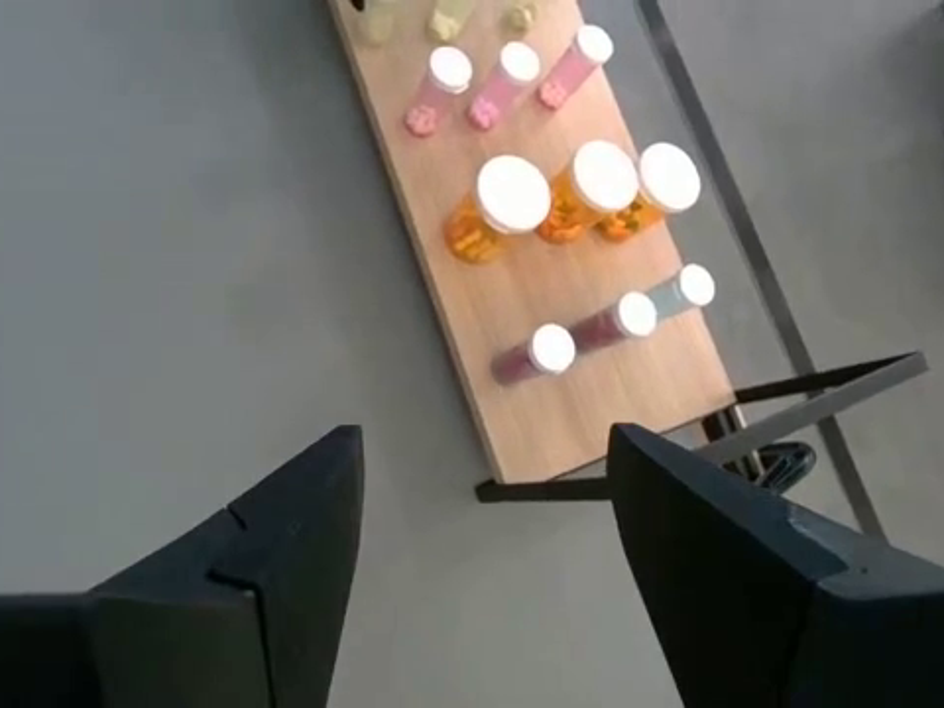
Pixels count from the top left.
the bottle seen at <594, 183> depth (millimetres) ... 374
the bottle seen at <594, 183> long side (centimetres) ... 7.3
